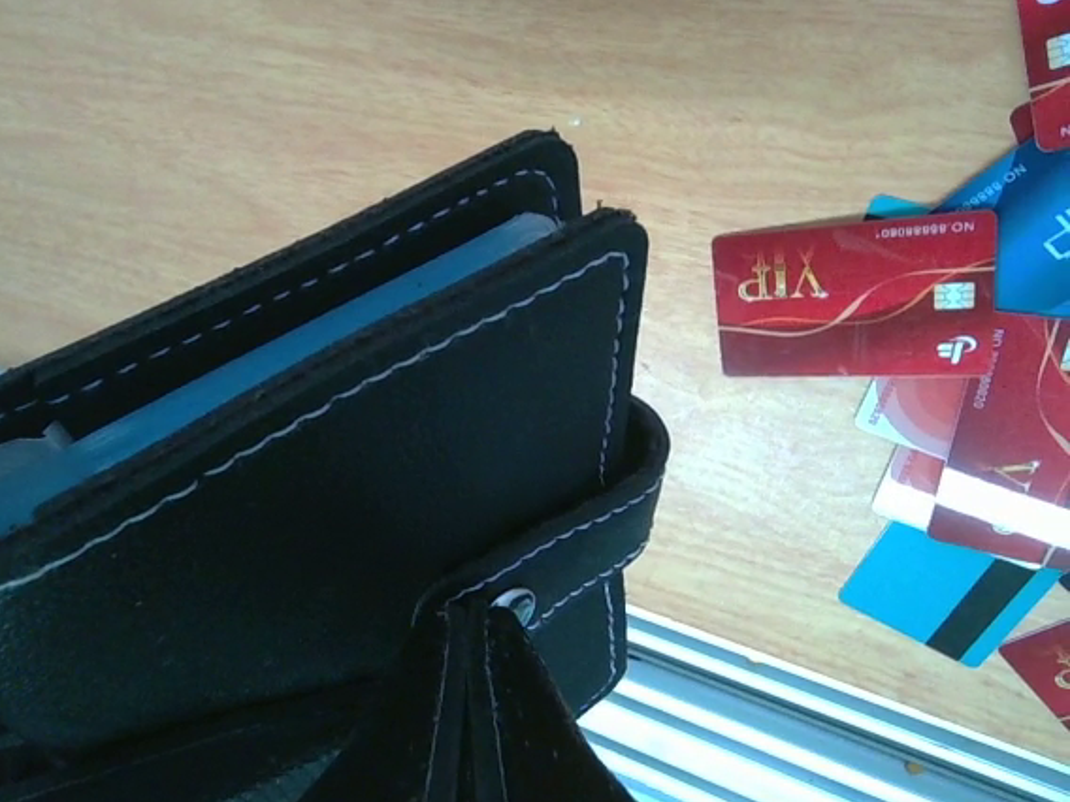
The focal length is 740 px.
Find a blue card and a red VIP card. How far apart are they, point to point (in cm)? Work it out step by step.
Blue card: at (1025, 185), depth ≈ 22.0 cm
Red VIP card: at (854, 298), depth ≈ 25.1 cm
Difference across the image ≈ 4.7 cm
Depth difference = 25.1 − 22.0 = 3.1 cm
Total distance = √(difference across the image² + depth difference²) = √(4.7² + 3.1²) = 5.6 cm
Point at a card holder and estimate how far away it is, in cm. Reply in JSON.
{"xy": [464, 449], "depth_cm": 7.6}
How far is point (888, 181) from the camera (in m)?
0.238
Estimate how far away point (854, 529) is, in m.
0.280
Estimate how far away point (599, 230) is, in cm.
6.9
